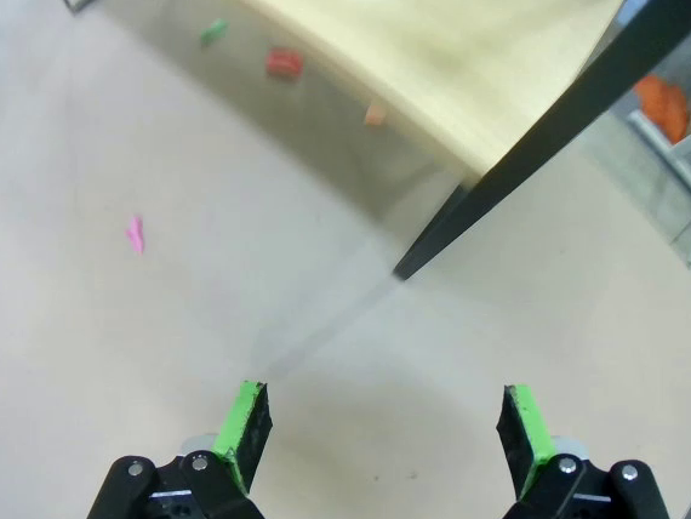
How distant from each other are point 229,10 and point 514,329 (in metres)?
0.359

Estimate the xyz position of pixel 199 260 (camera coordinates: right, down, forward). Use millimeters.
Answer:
(-102, 0, 294)

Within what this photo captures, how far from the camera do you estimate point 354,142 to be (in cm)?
32.2

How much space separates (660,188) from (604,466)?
5.207 ft

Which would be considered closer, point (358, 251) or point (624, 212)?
point (358, 251)

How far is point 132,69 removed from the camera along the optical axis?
0.317m

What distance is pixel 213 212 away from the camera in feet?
0.988

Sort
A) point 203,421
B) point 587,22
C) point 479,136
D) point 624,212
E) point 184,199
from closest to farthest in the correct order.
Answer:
point 479,136
point 587,22
point 203,421
point 184,199
point 624,212

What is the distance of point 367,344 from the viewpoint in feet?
0.965

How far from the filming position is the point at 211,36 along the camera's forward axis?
12.98 inches

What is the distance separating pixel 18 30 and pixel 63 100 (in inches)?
5.41

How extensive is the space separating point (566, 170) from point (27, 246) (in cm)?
45.0

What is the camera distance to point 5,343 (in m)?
0.264

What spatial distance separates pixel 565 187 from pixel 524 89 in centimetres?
21.1

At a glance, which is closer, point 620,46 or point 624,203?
point 620,46

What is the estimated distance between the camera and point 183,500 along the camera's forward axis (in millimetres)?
86

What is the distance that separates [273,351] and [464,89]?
20.7cm

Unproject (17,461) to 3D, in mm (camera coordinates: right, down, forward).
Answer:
(-258, 157, 246)

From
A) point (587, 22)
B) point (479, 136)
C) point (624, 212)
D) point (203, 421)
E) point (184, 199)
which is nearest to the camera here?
point (479, 136)

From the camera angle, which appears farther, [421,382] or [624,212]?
[624,212]

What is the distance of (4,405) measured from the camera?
25.4cm

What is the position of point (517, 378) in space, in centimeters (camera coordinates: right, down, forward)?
(12.7, 8.9, 29.9)

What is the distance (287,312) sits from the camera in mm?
293
